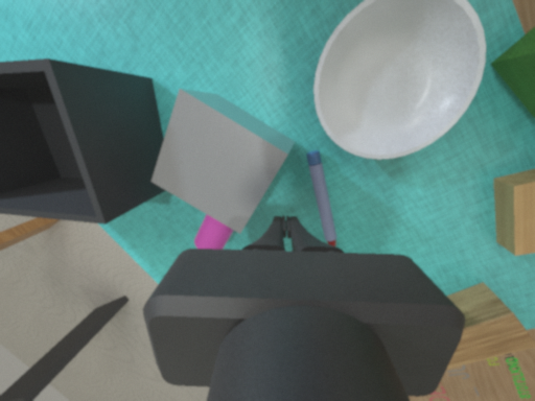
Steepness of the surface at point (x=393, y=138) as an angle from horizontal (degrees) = 41°
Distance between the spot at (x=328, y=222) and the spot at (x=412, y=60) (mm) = 129 mm
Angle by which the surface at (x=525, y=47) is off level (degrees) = 90°
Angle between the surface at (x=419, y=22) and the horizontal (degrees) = 39°
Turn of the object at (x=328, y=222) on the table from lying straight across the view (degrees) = 74°
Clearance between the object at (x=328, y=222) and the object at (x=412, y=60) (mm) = 18 mm
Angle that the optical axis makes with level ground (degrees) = 64°
